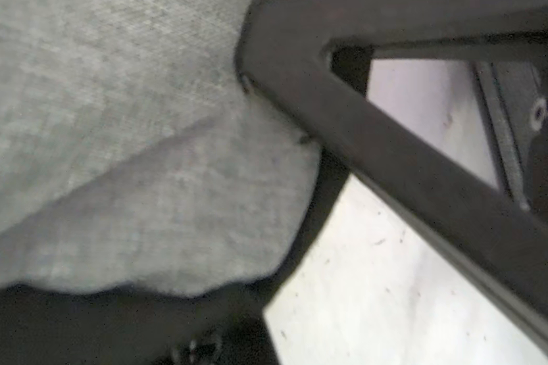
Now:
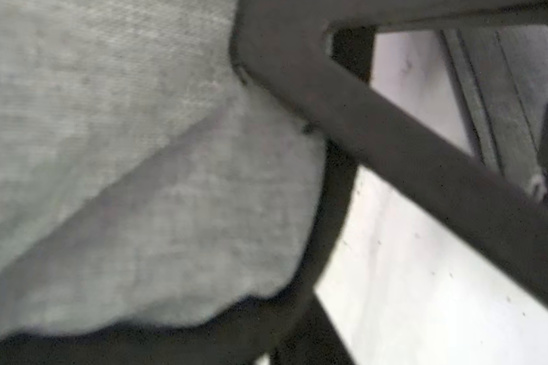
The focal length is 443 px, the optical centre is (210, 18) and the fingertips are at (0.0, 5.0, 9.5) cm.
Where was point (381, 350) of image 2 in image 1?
out of view
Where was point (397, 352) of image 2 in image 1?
out of view
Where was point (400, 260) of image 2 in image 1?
[438, 316]
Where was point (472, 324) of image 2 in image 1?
out of view
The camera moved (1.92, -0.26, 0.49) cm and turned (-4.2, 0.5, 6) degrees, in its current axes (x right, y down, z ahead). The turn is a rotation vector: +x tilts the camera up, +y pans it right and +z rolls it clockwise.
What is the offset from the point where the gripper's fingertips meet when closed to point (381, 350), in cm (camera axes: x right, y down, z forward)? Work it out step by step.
Match in image 1: out of view, so can't triangulate
Estimated depth ≈ 12.9 cm
Right of the camera ≈ 5.0 cm
Down from the camera ≈ 9.1 cm
From the fingertips = (right, down, depth) - fingertips = (5.0, 9.1, 12.9) - (0.0, 5.0, 9.5) = (5.0, 4.1, 3.4) cm
Would closing now pinch that exact spot? no
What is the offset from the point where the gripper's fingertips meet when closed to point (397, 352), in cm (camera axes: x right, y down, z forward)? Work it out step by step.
Match in image 1: out of view, so can't triangulate
Estimated depth ≈ 13.1 cm
Right of the camera ≈ 5.6 cm
Down from the camera ≈ 9.3 cm
From the fingertips = (right, down, depth) - fingertips = (5.6, 9.3, 13.1) - (0.0, 5.0, 9.5) = (5.6, 4.3, 3.6) cm
Would closing now pinch that exact spot? no
